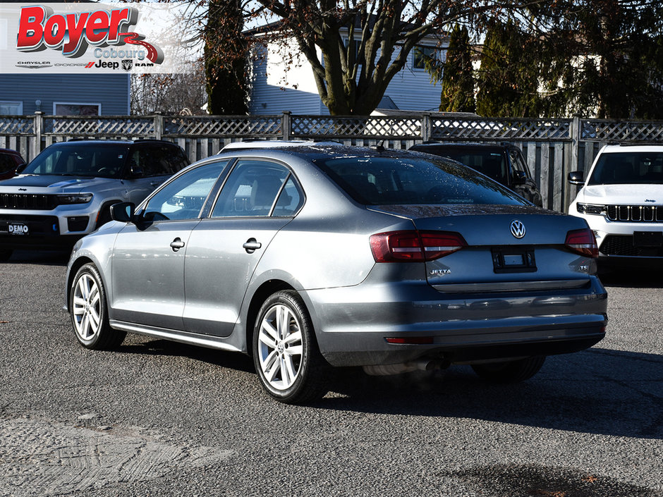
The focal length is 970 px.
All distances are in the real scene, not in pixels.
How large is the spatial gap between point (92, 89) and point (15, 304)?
2787 cm

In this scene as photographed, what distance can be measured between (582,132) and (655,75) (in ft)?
33.5

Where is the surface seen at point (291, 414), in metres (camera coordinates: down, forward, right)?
(0.97, 5.64, -0.23)

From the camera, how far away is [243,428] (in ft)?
17.3

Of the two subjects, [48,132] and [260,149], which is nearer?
[260,149]

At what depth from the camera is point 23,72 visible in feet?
116

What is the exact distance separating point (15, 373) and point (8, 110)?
101 feet

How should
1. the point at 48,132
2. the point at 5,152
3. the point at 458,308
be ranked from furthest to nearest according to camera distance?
the point at 48,132 → the point at 5,152 → the point at 458,308

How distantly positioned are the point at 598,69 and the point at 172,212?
24.7 metres

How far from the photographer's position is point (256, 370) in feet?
20.7

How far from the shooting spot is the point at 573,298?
18.7ft

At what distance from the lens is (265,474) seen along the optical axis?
4484mm

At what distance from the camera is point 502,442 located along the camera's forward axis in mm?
5074

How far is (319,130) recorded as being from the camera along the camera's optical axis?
2027cm

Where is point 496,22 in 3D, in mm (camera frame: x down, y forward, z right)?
(-5706, 24391, 4151)

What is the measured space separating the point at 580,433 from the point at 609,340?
320 cm

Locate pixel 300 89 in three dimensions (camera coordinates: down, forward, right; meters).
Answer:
(-7.32, 44.47, -1.41)

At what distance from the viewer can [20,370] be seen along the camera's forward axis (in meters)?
6.76

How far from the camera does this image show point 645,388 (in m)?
6.43

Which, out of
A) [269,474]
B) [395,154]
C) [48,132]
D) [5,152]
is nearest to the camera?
[269,474]

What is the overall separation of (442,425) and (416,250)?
1.00 meters

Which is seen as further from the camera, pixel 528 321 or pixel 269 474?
pixel 528 321

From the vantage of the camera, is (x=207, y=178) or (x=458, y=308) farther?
(x=207, y=178)
